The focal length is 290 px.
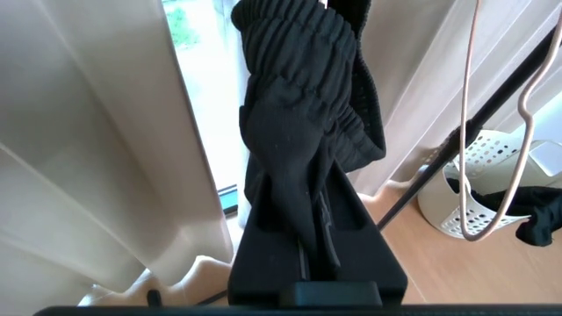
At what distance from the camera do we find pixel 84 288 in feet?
3.310

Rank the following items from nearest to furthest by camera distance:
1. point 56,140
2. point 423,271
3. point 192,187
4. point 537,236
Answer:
point 56,140 → point 192,187 → point 537,236 → point 423,271

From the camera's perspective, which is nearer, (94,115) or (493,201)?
(94,115)

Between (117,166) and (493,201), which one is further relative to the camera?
(493,201)

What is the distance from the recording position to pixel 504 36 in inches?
27.69

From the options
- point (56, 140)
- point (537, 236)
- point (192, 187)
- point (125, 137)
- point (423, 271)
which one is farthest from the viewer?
point (423, 271)

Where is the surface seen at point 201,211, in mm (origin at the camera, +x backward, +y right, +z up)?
(-822, -219, -155)

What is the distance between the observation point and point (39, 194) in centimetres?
50.3

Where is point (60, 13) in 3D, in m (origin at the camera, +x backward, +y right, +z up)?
(-0.321, -0.245, 0.162)

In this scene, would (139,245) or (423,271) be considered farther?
(423,271)

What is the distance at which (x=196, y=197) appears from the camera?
2.478 ft

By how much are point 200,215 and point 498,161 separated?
1.271m

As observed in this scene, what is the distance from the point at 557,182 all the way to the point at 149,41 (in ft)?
4.550

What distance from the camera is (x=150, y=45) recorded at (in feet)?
1.266

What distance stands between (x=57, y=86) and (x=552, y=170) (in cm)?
151.3

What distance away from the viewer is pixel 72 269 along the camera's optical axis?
75.1 cm

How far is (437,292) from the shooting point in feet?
3.598

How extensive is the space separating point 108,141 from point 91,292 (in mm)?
889

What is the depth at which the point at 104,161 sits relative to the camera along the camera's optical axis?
0.514 meters

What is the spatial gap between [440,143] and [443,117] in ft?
0.640

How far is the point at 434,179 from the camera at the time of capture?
1152mm

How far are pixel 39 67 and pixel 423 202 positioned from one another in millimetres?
1351

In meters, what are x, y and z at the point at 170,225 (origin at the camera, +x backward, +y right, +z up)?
(-0.837, -0.314, -0.200)
